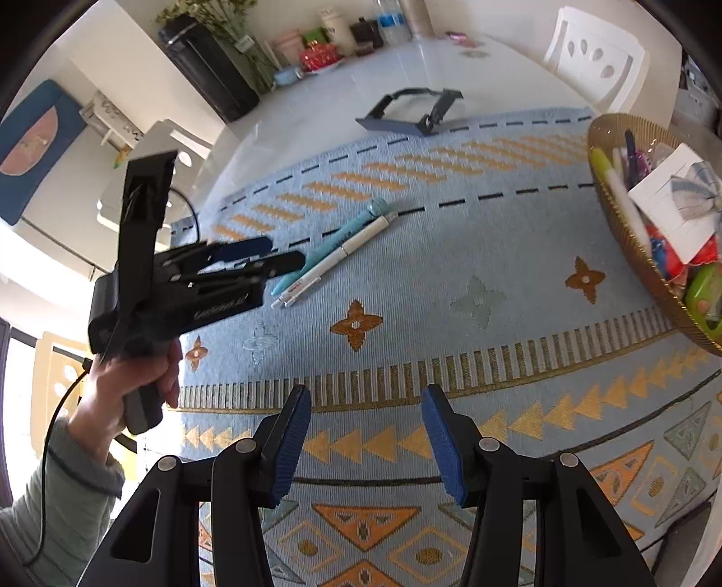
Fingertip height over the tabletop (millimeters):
74
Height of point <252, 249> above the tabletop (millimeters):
42
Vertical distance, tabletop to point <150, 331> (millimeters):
126
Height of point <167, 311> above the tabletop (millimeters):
124
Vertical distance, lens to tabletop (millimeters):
202
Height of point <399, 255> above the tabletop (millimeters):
0
